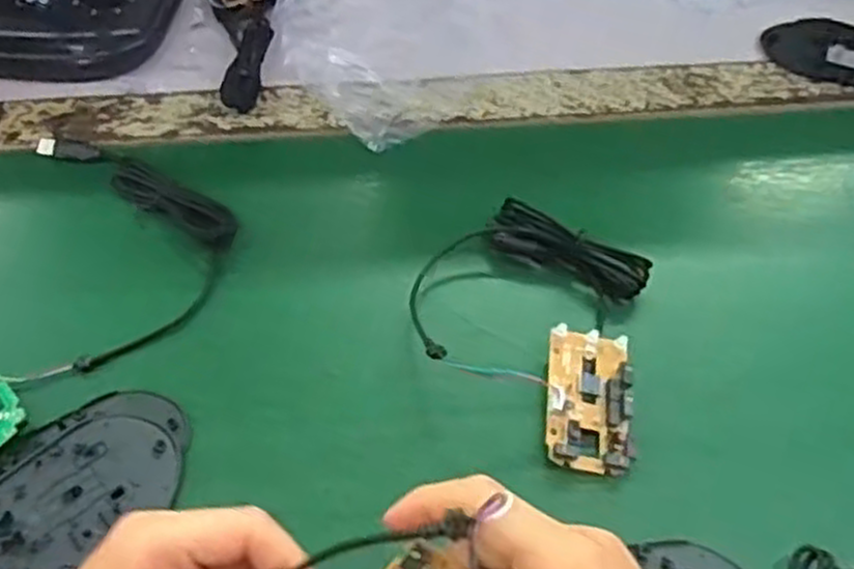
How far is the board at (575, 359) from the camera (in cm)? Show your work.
Opposite edges: (550, 215), (551, 464)
Physical span: about 14.4 cm
Span in the image = sqrt((551 - 550)^2 + (464 - 215)^2) = 249 px
Focal length: about 820 px
Depth = focal length * physical span / span in the image = 820 * 14.4 / 249 = 47.4 cm
